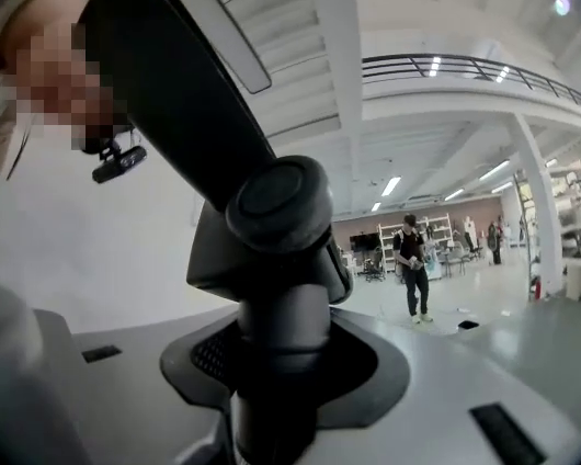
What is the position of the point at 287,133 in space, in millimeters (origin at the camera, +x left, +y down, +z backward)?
(37, -1365, -2067)

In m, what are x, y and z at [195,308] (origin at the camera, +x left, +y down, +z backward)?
(0.593, 0.483, -0.911)

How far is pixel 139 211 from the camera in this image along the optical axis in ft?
2.265

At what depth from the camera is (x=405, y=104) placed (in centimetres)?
142.3

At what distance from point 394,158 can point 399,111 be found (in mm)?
1569

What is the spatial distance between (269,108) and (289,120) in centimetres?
32.7

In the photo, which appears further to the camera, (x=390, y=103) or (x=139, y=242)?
(x=390, y=103)

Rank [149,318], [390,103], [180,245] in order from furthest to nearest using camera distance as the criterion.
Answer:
[390,103] → [180,245] → [149,318]

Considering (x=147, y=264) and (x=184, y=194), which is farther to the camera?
(x=184, y=194)

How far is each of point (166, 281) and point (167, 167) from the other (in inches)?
27.48

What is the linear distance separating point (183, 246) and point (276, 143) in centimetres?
186.0

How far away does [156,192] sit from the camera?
0.789m

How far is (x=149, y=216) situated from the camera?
742 millimetres

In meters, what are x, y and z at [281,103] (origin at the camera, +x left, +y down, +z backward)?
(0.103, -1.444, -1.567)

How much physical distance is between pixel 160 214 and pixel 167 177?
249mm

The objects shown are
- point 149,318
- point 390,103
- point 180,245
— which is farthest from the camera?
point 390,103

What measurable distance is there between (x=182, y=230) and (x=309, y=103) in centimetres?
185.1

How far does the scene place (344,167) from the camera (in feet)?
10.060

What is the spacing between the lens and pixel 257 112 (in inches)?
64.92

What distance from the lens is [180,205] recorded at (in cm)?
94.0

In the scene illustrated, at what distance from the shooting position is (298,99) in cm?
153.1

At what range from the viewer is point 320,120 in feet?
6.127

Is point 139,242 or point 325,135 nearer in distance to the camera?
point 139,242
